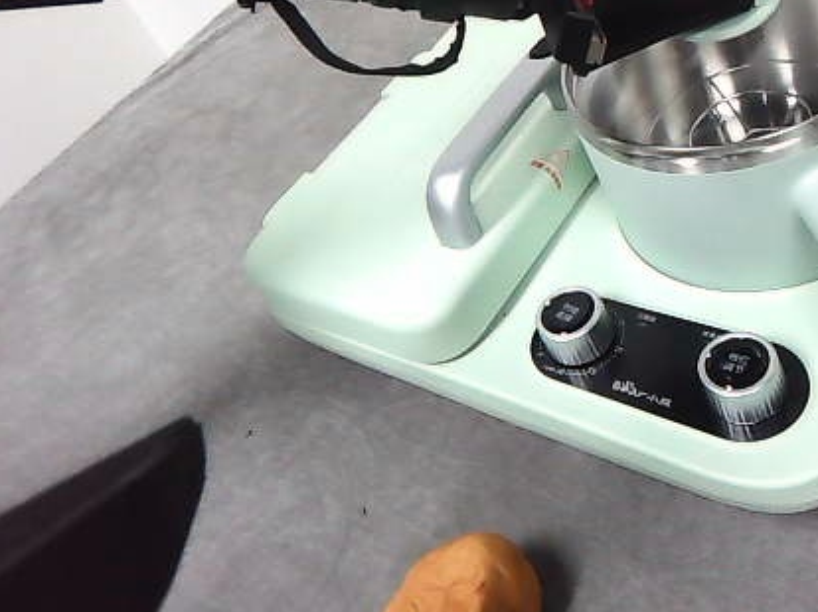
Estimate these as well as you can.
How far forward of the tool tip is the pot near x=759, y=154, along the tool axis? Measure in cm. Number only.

23.3

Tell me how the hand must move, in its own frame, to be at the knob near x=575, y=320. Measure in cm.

right by 2.0, down by 11.7, forward by 26.7

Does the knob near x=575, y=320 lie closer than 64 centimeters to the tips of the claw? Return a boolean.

True

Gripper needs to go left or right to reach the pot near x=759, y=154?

right

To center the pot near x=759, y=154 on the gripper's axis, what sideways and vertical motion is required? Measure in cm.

right by 8.9, down by 2.7

